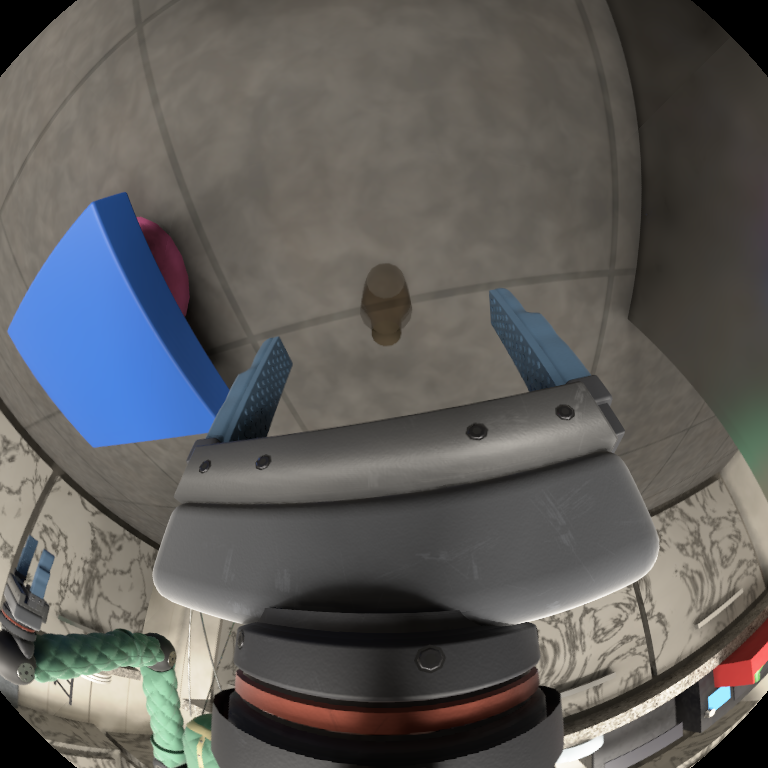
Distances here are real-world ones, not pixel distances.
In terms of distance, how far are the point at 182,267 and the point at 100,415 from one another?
0.837ft

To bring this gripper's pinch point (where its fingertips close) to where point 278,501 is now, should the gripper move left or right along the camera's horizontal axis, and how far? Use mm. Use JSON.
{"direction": "left", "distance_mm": 23}

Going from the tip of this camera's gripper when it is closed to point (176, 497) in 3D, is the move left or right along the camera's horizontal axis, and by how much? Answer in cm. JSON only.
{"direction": "left", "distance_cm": 5.7}

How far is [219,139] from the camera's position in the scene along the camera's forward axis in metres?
0.204

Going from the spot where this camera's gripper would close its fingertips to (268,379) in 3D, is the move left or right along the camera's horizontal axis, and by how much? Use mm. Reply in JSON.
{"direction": "left", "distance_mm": 54}

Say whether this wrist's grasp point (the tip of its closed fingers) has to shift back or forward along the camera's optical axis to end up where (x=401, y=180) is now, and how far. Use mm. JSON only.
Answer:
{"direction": "forward", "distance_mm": 101}

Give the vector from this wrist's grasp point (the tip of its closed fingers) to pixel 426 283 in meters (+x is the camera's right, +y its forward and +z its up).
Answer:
(0.049, 0.177, 0.087)

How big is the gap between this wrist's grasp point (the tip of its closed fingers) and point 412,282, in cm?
19.9

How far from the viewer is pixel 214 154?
0.704 feet

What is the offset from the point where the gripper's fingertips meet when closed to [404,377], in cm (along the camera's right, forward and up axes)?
(2.9, 26.7, -2.0)

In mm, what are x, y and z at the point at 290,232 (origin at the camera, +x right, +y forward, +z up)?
(-102, 284, 166)

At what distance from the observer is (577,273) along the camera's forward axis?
305 millimetres

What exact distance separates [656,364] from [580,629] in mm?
1082

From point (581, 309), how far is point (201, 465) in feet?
1.439

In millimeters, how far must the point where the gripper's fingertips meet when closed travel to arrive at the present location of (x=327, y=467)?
101

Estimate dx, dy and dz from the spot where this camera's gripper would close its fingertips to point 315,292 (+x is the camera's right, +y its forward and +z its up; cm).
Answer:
(-8.1, 18.3, 7.9)

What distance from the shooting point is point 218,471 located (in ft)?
0.221

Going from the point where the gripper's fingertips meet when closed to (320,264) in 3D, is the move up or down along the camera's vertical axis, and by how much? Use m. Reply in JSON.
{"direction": "up", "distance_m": 0.106}

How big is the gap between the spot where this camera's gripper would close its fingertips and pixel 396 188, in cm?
20.1

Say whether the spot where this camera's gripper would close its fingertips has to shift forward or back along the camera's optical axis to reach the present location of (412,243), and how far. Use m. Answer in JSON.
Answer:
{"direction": "forward", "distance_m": 0.146}
